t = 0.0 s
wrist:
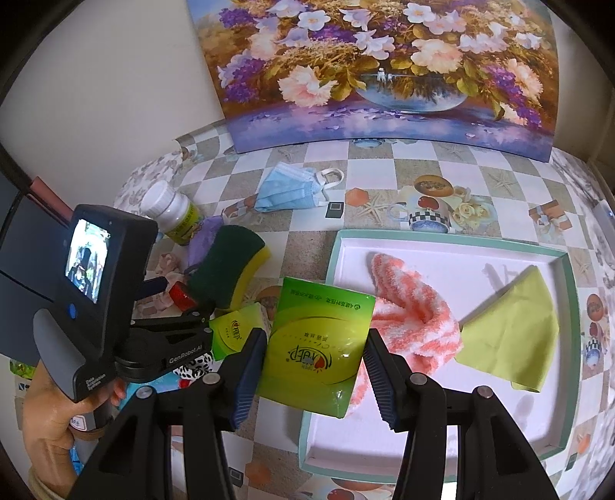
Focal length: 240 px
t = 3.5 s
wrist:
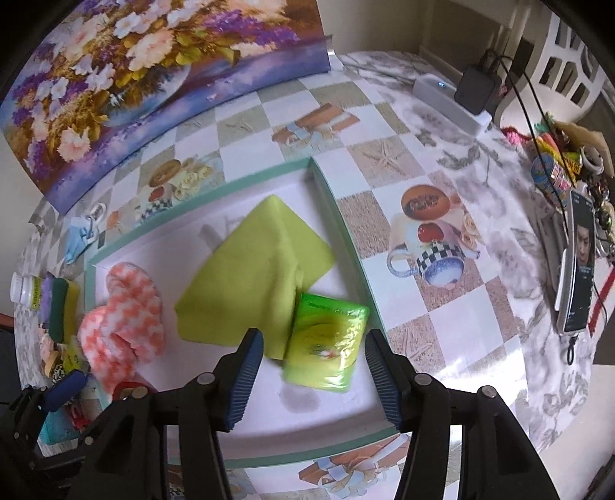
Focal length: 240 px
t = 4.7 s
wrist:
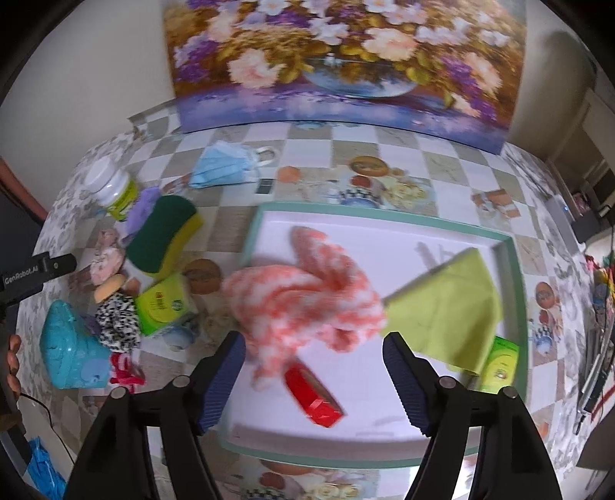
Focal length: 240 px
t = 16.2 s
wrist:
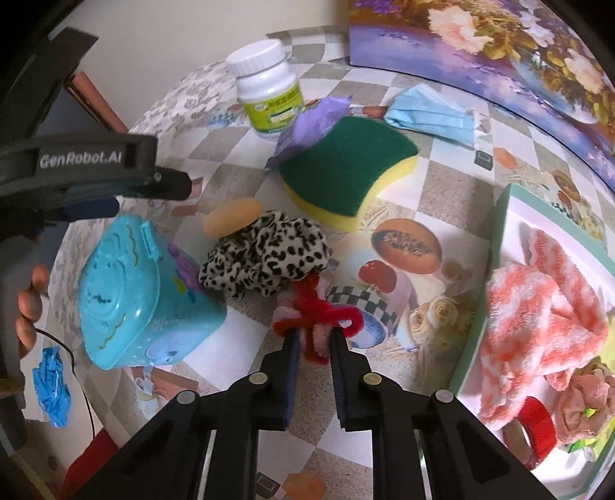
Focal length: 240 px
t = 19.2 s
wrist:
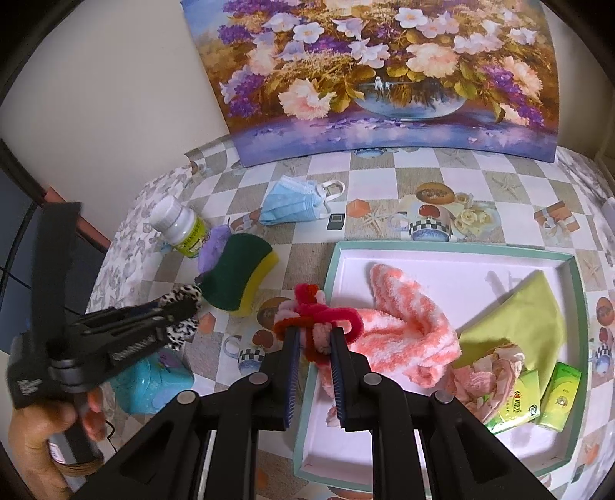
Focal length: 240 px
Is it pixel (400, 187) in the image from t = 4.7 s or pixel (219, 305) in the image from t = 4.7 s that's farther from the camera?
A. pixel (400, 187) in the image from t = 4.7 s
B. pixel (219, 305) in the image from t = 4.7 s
A.
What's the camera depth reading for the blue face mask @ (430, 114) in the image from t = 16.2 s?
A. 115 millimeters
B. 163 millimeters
B.
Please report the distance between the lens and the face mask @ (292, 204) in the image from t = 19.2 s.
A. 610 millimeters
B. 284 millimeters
B.
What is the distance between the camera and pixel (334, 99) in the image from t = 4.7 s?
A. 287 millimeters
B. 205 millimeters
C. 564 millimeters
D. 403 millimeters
A.
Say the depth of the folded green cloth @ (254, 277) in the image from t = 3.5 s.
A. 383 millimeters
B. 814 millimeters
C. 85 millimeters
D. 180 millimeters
D.
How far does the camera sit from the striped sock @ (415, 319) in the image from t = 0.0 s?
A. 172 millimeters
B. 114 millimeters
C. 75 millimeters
A.
